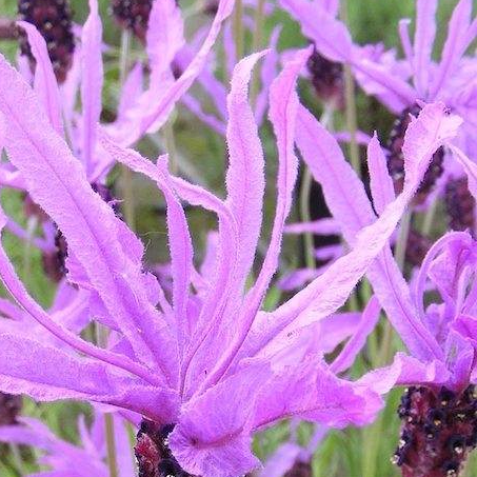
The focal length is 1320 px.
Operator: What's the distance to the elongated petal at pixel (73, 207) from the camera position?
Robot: 13.3 cm
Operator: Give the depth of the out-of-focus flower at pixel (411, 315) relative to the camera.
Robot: 15.4 cm
